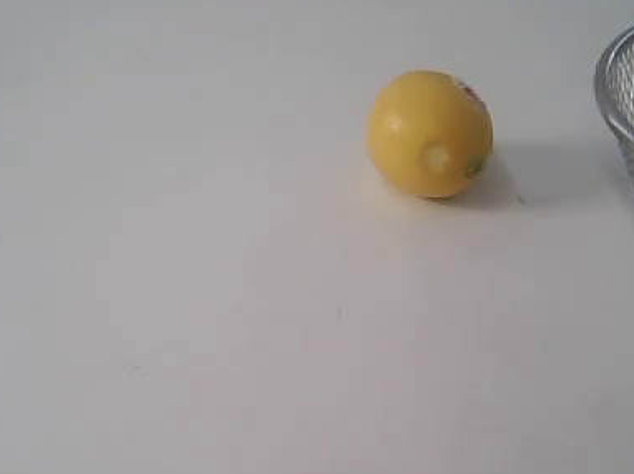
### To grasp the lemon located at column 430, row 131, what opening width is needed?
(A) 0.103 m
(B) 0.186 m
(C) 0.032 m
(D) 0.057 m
(D)

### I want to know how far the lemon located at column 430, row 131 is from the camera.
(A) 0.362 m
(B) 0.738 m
(A)

